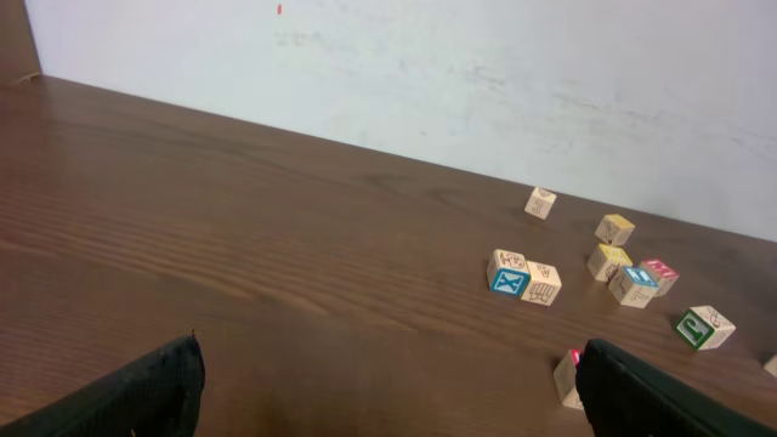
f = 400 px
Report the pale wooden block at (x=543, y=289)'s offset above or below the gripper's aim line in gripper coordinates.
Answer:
You'd move 15.2 cm down.
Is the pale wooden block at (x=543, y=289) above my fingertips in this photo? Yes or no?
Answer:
Yes.
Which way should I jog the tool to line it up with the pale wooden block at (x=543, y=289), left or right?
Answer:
That's right.
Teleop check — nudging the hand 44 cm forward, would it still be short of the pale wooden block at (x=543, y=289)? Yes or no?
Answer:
No.
